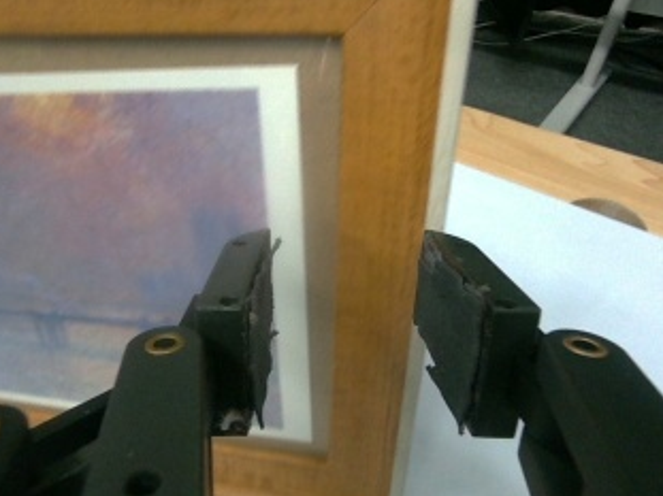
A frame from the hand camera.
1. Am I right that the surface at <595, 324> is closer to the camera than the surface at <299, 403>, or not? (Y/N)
N
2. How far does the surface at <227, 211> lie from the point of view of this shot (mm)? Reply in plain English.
Along the camera's viewing axis, the surface at <227, 211> is 113 mm out.
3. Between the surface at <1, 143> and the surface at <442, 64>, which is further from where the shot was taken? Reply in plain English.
Of the two, the surface at <442, 64> and the surface at <1, 143>, the farther is the surface at <1, 143>.
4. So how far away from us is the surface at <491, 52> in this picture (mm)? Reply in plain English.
The camera sees the surface at <491, 52> at a depth of 1704 mm.
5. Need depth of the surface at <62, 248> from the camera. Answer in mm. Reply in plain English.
The estimated depth of the surface at <62, 248> from the camera is 143 mm.
